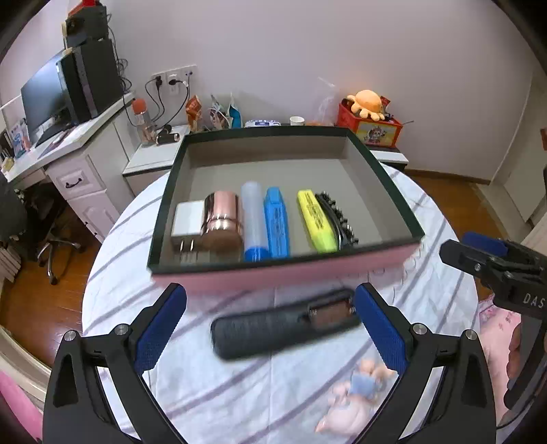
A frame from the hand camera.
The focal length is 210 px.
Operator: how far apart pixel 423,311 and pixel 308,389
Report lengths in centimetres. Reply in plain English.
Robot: Estimated: 16 cm.
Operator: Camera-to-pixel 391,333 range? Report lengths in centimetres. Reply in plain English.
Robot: Roughly 7 cm.
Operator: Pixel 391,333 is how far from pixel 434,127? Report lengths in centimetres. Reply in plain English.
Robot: Around 179 cm.
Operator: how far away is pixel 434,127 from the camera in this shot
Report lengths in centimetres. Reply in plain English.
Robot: I'd estimate 111 cm.
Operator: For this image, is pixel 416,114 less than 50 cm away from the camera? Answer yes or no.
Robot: No
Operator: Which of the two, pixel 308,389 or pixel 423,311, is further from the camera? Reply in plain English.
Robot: That would be pixel 423,311.
